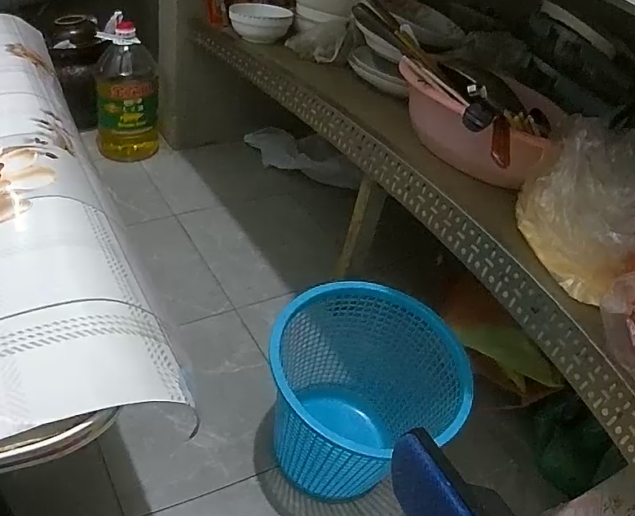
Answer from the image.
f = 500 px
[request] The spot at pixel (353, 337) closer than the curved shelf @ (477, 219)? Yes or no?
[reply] No
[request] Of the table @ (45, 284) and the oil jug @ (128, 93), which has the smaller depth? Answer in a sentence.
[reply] When the table @ (45, 284) and the oil jug @ (128, 93) are compared by distance to the camera, the closer is the table.
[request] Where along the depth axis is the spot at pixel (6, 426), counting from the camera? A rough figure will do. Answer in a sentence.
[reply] The spot at pixel (6, 426) appears at a camera distance of 0.16 m.
